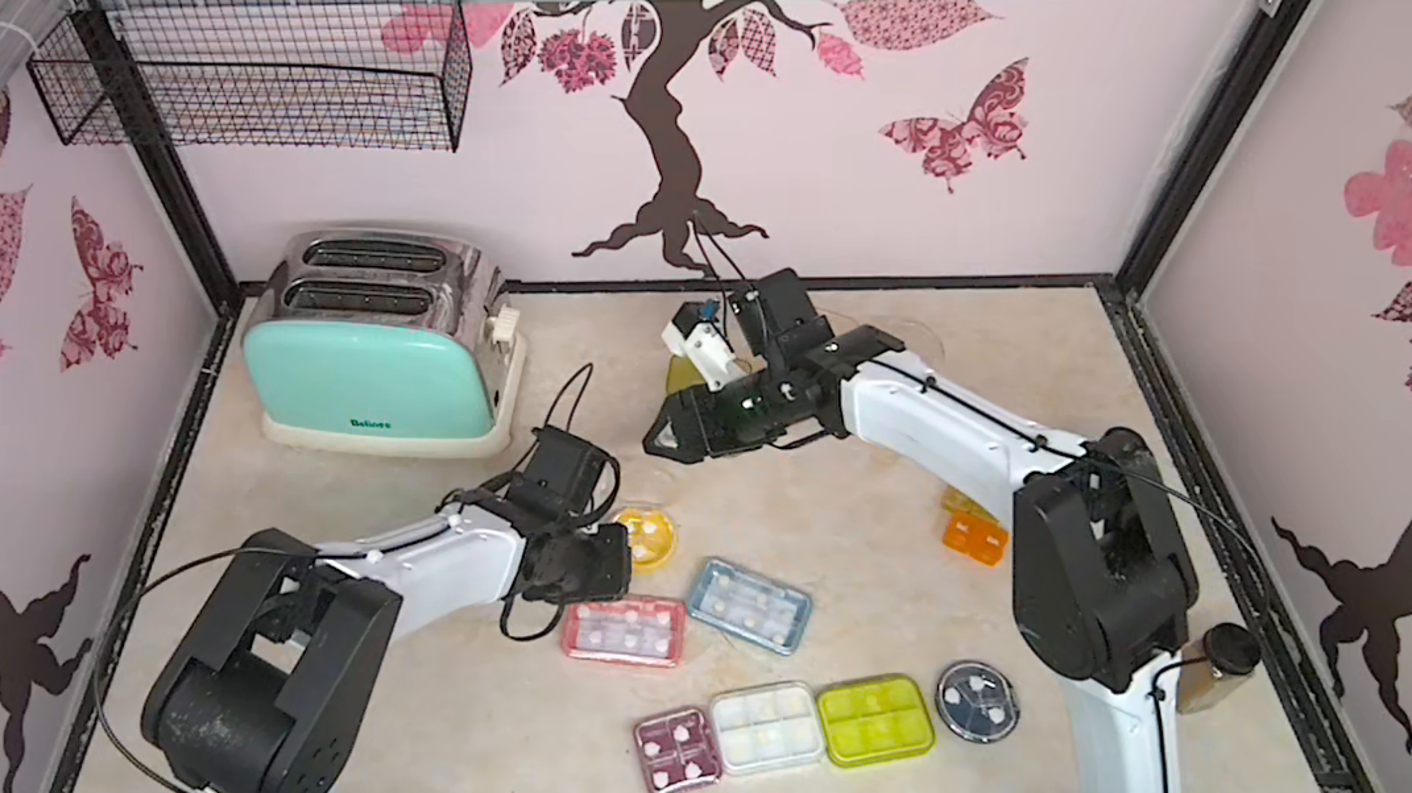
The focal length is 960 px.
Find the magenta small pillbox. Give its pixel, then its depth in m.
(676, 755), 0.840 m
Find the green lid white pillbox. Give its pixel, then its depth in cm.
(881, 722), 86.4 cm
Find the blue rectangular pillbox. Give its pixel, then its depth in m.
(738, 602), 0.939 m
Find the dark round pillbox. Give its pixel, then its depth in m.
(974, 700), 0.882 m
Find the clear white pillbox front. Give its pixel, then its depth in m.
(773, 729), 0.869 m
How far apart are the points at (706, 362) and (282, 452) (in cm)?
50.5
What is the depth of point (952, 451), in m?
0.628
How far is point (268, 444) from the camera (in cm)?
106.5
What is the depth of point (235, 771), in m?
0.471
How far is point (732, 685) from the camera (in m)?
0.897
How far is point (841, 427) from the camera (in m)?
0.729
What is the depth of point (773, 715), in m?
0.872
